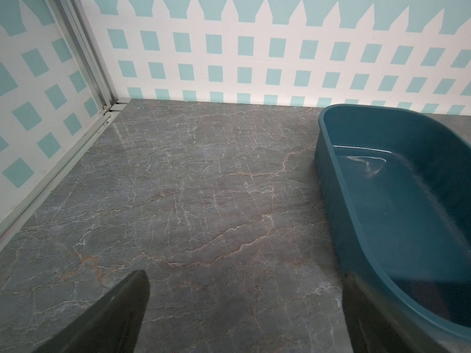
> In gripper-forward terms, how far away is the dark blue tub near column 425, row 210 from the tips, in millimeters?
The dark blue tub near column 425, row 210 is 127 mm ahead.
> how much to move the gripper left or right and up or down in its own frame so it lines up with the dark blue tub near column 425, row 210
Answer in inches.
The sideways and vertical offset from the gripper's axis to the dark blue tub near column 425, row 210 is 8.6 in right and 2.3 in down.
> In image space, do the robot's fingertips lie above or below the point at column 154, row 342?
The robot's fingertips appear above the point at column 154, row 342 in the image.
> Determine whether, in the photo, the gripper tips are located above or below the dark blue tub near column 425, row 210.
In the photo, the gripper tips are below the dark blue tub near column 425, row 210.
